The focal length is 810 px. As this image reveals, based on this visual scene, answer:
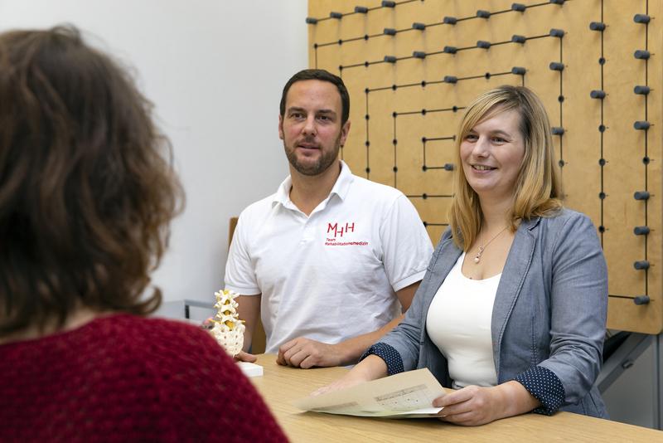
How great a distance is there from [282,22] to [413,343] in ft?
8.30

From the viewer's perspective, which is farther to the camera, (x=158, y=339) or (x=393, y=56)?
(x=393, y=56)

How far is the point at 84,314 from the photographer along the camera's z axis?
0.69 metres

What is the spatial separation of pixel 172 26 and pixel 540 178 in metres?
2.21

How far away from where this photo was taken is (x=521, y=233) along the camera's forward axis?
1986mm

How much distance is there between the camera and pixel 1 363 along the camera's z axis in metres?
0.67

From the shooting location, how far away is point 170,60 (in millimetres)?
3680

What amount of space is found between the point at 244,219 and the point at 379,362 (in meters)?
0.95

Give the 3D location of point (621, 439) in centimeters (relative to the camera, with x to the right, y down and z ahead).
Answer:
(52, 39, 146)

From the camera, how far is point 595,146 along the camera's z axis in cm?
305

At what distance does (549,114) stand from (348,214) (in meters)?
1.06

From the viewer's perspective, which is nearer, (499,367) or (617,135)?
(499,367)

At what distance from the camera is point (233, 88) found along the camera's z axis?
3.97 meters

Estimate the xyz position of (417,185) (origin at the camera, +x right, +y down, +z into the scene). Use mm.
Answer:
(390, -164, 3688)

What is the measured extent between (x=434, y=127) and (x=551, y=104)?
60 centimetres

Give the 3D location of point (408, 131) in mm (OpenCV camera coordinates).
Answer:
(356, -413, 3732)

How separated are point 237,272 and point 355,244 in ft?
1.40

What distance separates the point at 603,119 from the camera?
3.03m

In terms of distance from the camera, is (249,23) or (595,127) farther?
(249,23)

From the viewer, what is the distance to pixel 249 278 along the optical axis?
2.72m

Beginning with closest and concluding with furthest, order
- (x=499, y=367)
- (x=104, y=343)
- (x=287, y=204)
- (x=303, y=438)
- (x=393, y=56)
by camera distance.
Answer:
(x=104, y=343), (x=303, y=438), (x=499, y=367), (x=287, y=204), (x=393, y=56)

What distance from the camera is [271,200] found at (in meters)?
2.74

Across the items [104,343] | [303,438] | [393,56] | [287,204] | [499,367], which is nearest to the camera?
[104,343]
